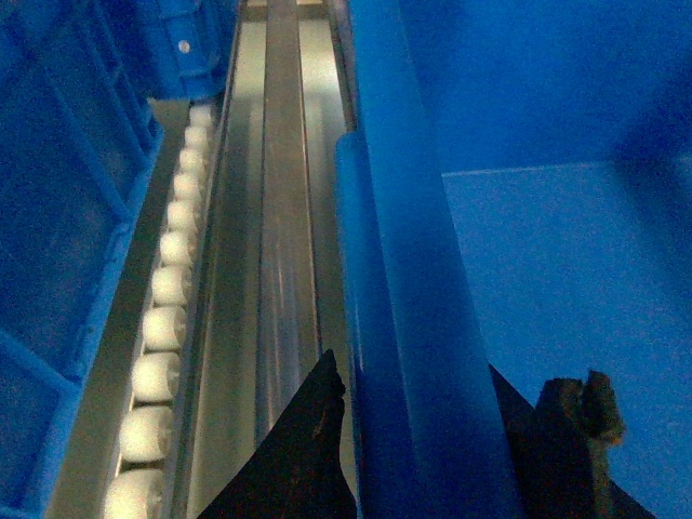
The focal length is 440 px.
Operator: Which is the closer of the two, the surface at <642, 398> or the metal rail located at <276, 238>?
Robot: The surface at <642, 398>.
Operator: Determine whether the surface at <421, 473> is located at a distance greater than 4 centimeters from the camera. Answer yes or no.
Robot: Yes.
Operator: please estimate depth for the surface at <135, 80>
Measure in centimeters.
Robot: About 38.8 centimeters.
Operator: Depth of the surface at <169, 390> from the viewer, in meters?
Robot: About 0.268 meters.
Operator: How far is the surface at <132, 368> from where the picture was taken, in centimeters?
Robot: About 27.9 centimeters.
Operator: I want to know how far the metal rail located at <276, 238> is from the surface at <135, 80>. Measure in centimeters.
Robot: About 21.5 centimeters.
